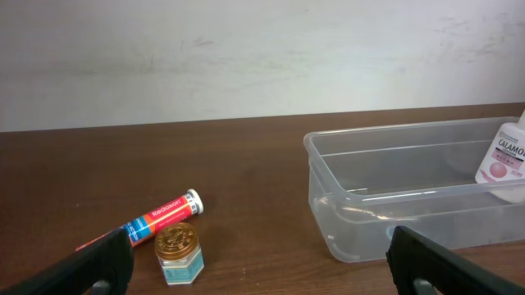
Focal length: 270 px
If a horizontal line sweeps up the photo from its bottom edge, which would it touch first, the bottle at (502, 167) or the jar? the jar
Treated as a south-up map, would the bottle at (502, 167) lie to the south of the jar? yes
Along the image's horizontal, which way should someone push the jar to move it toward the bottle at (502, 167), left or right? right
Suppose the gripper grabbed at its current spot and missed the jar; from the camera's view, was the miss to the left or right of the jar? right
